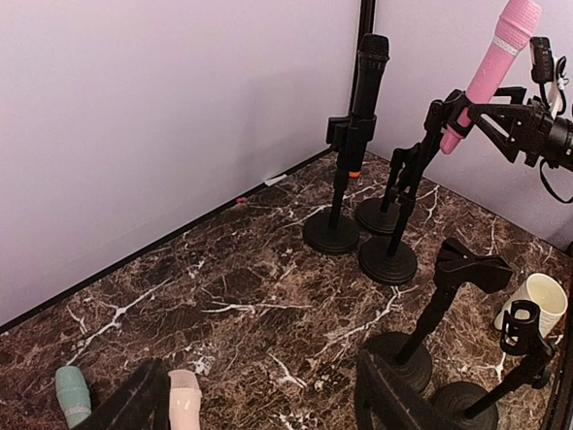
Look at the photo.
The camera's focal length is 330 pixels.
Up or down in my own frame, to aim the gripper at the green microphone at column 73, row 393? down
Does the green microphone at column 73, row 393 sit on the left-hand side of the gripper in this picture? yes
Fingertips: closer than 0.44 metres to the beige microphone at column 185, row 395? yes
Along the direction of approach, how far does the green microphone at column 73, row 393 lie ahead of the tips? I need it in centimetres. 13.3 centimetres
